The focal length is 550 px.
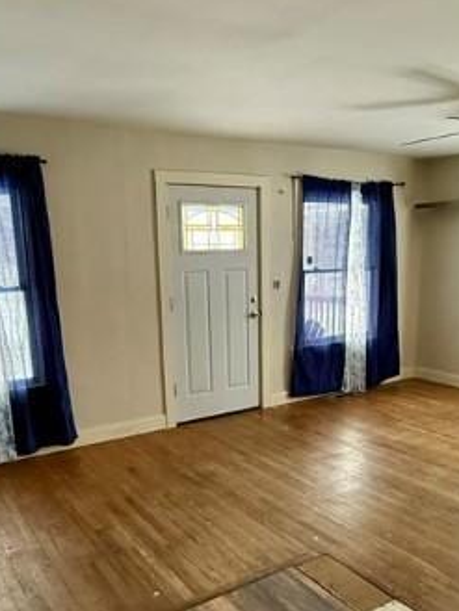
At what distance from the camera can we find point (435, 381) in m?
5.99

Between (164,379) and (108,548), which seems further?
(164,379)

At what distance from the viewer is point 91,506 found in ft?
10.6

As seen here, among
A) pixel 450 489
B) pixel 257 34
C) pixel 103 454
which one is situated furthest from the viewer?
pixel 103 454

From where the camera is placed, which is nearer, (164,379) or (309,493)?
(309,493)

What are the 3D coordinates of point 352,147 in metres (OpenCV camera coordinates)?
(1.17, -1.42, 5.41)

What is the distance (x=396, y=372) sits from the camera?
6008 millimetres

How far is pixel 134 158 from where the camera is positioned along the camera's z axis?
4.41m

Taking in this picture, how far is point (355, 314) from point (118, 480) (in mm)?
3014

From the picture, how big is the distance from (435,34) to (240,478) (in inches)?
105

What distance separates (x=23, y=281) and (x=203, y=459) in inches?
70.7

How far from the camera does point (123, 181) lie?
4374 mm

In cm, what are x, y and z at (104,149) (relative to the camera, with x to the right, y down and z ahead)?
(-91, -110, 430)

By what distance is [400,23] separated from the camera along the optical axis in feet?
7.71

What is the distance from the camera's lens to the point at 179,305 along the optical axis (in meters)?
4.64

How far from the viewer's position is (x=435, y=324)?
602 centimetres

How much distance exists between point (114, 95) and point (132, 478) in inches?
94.2

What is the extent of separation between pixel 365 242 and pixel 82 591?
13.9 feet

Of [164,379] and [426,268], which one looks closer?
[164,379]

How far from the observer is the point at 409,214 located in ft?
19.9

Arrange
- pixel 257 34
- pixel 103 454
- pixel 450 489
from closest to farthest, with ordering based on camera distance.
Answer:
1. pixel 257 34
2. pixel 450 489
3. pixel 103 454

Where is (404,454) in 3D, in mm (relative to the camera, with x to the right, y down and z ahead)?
(1302, 1137, 3930)

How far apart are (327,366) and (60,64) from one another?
3627 mm
